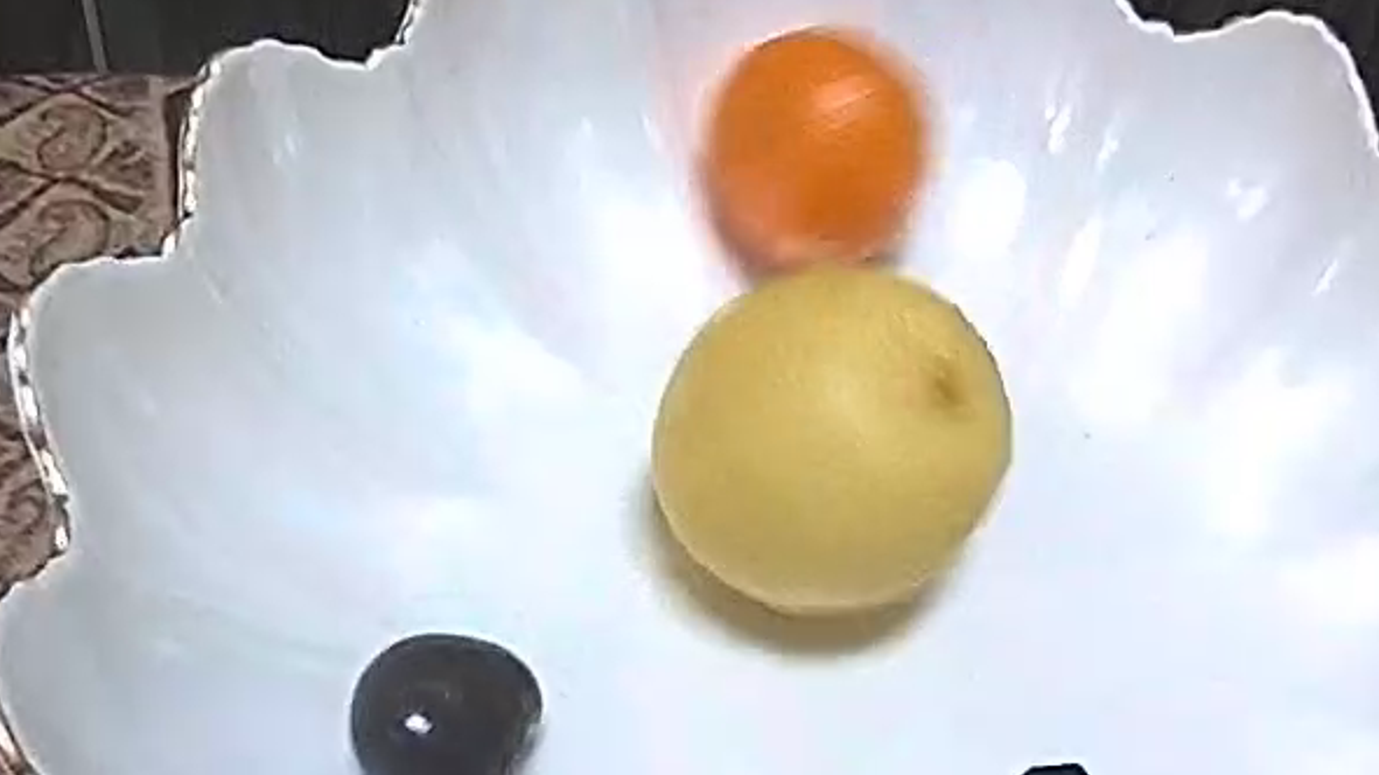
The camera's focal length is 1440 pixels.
If a claw at its widest opening fit the dark fruit at column 444, row 710 with no room to spare, could it pick up the large yellow citrus fruit at column 831, row 426? Answer in JSON.
=> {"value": "no"}
If something were placed exactly halfway between the smaller orange at column 820, row 131 and the dark fruit at column 444, row 710, would it appear to the left of the smaller orange at column 820, row 131? Answer in JSON.
=> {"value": "yes"}
With only a small cloth at hand, which would be harder to cover completely, the dark fruit at column 444, row 710 or the large yellow citrus fruit at column 831, row 426? Answer in JSON.
=> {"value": "the large yellow citrus fruit"}
Would the dark fruit at column 444, row 710 have to move leftward in the picture to reach its centre? Answer in JSON.
=> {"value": "no"}
Suppose the picture is drawn on a screen starting at its top row. Which shows up first, the dark fruit at column 444, row 710 or the large yellow citrus fruit at column 831, row 426? Answer in JSON.
=> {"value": "the large yellow citrus fruit"}
